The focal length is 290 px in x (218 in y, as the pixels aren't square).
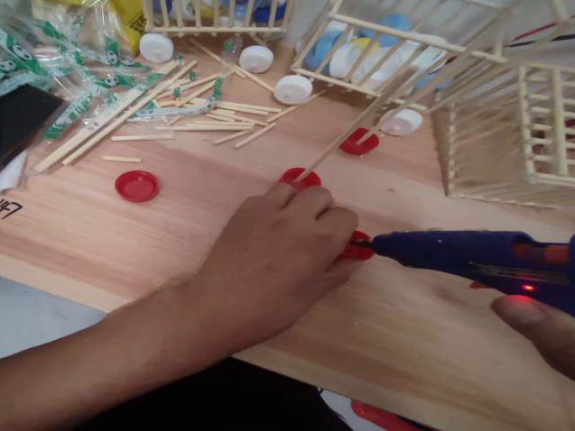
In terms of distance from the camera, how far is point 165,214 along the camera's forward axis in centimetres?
20.1

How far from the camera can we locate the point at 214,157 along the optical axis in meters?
0.236

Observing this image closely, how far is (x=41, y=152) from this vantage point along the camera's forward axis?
18.0cm

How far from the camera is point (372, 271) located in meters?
0.254

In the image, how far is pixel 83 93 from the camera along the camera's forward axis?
189 millimetres

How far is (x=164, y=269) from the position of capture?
0.613 ft

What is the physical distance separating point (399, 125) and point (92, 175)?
0.276 meters

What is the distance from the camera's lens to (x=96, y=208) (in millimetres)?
183

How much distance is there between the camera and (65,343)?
140 millimetres

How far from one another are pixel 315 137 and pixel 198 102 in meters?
0.117

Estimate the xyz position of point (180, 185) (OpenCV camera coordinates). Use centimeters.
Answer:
(-8.5, -3.2, 21.6)

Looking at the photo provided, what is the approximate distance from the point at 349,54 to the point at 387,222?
0.182 metres

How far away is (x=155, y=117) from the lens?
224mm

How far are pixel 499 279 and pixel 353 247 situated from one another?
0.078 metres

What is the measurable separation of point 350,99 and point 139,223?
10.25 inches

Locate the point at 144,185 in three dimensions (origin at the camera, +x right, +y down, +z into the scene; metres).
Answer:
(-0.107, -0.030, 0.195)

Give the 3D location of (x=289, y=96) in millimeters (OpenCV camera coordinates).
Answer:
(0, -142, 265)
